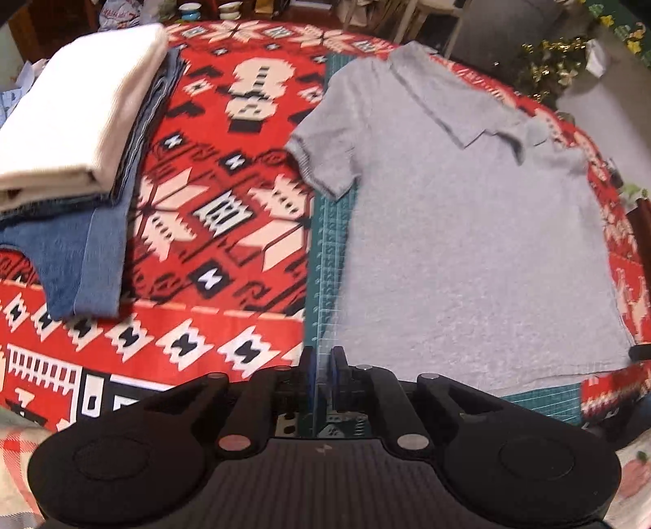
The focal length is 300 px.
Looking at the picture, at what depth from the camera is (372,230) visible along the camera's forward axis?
0.228m

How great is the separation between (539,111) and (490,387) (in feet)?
1.701

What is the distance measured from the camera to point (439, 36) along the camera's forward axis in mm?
1176

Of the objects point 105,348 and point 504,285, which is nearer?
point 105,348

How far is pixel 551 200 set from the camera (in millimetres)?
293

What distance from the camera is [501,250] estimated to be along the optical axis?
0.247m

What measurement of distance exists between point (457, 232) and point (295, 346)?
0.165 metres

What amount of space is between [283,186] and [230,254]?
0.070 metres

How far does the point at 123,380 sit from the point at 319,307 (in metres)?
0.147

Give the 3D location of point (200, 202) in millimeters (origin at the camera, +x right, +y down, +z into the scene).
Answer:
(-97, -64, 216)

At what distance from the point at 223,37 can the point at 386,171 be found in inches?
12.41

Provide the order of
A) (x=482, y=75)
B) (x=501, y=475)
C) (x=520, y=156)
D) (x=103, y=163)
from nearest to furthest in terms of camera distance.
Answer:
1. (x=501, y=475)
2. (x=103, y=163)
3. (x=520, y=156)
4. (x=482, y=75)

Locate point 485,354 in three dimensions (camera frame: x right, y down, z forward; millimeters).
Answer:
(127, 55, 211)

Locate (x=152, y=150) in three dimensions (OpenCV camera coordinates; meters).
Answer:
(-0.156, -0.121, 0.223)

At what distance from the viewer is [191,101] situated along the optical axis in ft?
0.815

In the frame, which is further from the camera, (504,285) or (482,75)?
(482,75)

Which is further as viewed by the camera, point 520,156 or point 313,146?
point 520,156

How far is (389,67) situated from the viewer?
1.012 feet

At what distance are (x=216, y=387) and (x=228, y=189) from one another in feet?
0.587

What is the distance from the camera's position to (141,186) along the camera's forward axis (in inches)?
8.29

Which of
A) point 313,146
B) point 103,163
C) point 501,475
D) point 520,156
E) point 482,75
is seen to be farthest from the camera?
point 482,75

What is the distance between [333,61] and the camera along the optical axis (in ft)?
0.995

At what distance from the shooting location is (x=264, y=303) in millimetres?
201
